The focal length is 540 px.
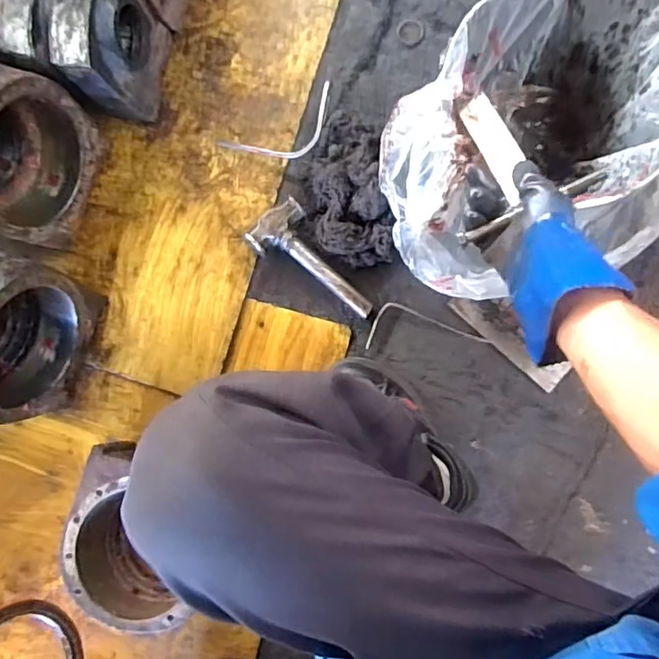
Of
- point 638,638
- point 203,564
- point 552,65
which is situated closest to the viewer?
point 203,564

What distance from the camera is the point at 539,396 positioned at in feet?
2.547

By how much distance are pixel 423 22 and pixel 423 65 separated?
0.066 m

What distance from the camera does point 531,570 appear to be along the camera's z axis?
1.262ft

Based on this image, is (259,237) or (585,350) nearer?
(585,350)

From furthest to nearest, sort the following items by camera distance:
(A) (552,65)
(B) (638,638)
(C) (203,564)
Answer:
(A) (552,65) > (B) (638,638) > (C) (203,564)

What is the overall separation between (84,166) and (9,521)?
1.869 ft

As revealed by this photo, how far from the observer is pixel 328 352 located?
834mm

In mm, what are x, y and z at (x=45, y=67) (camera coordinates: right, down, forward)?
(-390, -358, 786)

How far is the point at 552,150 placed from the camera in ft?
2.642

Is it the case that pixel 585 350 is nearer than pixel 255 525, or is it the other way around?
pixel 255 525

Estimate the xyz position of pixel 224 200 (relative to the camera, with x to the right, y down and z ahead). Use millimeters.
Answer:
(-166, -204, 888)

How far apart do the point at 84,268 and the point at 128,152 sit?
8.03 inches

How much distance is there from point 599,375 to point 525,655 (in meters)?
0.220

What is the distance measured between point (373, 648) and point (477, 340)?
531 millimetres

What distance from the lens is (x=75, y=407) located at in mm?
892

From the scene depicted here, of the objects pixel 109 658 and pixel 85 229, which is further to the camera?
pixel 85 229

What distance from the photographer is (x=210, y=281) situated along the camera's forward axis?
0.879m

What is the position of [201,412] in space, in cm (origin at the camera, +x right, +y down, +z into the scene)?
(-7.9, 5.2, 33.8)

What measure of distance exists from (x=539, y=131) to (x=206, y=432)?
706 mm

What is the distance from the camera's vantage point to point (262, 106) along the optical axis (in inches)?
35.32

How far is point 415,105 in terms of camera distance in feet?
2.176

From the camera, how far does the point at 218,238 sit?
2.901ft
